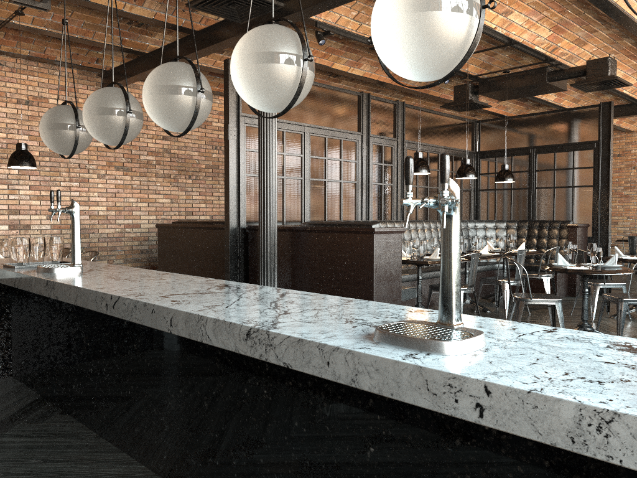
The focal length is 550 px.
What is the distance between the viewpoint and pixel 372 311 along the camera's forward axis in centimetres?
208

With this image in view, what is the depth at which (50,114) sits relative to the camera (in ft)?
11.9

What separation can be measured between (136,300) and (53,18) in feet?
18.3

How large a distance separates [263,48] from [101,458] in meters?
2.22

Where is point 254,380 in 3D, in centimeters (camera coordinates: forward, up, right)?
(211, -54, -24)

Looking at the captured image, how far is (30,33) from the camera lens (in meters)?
7.29

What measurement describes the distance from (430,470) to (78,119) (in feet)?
10.4

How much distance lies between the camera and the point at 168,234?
788 cm

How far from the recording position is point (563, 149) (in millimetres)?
9254

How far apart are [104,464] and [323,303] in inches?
59.3

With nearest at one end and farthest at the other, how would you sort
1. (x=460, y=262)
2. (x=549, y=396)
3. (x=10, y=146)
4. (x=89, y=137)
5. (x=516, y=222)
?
(x=549, y=396)
(x=460, y=262)
(x=89, y=137)
(x=10, y=146)
(x=516, y=222)

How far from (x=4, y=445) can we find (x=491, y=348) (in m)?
2.80

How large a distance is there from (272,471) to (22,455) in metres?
1.64

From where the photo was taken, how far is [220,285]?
9.41 feet

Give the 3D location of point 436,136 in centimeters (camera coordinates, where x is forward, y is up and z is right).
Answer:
(949, 176, 203)

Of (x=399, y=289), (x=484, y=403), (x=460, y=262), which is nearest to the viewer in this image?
(x=484, y=403)

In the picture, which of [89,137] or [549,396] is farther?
[89,137]

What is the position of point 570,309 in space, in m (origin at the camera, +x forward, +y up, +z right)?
(7.52, -0.96, 3.44)

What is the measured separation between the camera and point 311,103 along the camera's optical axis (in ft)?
24.3

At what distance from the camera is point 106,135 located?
316 cm

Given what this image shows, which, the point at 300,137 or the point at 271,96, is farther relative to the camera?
the point at 300,137

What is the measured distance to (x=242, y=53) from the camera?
2084mm

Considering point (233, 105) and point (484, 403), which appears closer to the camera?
point (484, 403)
